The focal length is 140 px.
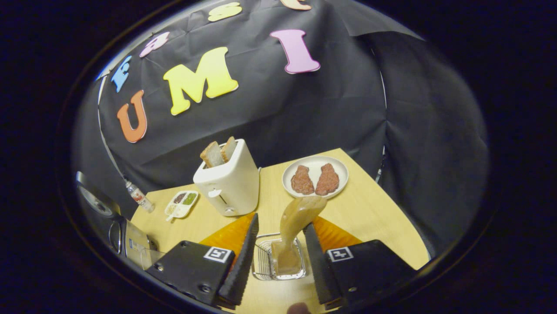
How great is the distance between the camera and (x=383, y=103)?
1.872ft

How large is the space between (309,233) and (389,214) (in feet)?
0.879

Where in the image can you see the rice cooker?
[135, 243]

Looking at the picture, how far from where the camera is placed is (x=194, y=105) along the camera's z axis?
512mm

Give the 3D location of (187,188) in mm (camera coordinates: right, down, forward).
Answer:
(-423, 144, 540)

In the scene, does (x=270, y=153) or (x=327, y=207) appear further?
(x=270, y=153)

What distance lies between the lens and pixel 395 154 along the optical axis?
61.4 centimetres

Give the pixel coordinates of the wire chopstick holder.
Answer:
(265,261)

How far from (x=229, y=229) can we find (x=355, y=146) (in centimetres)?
78.0

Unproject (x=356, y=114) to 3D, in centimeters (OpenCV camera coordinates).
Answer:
(40.4, -27.0, 61.4)

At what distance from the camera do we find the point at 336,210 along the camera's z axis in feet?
0.964

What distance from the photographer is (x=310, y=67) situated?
496mm

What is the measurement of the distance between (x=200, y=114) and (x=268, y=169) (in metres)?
0.420

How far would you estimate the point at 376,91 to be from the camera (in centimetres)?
54.2

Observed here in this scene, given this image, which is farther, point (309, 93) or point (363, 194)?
point (309, 93)

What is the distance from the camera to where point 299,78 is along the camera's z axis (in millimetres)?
520

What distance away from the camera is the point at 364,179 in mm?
350

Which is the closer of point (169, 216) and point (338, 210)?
point (338, 210)

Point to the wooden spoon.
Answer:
(296, 226)

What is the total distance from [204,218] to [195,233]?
0.067 m
